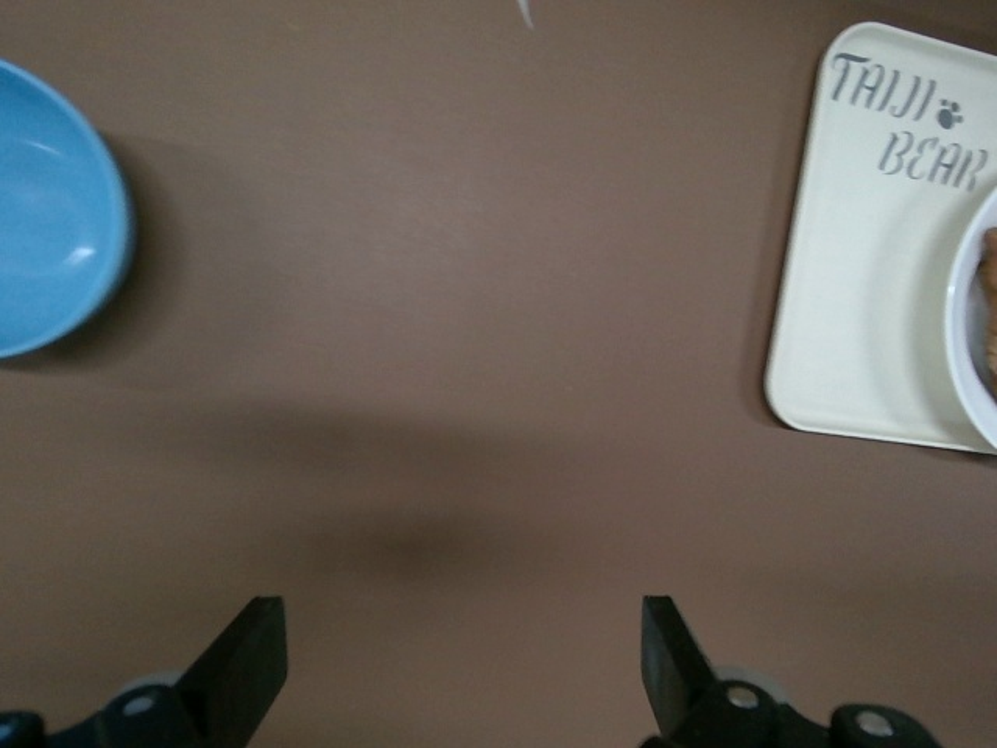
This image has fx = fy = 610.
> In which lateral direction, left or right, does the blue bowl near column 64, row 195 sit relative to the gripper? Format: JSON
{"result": "left"}
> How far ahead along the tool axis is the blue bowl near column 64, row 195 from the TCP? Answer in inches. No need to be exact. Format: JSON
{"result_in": 6}
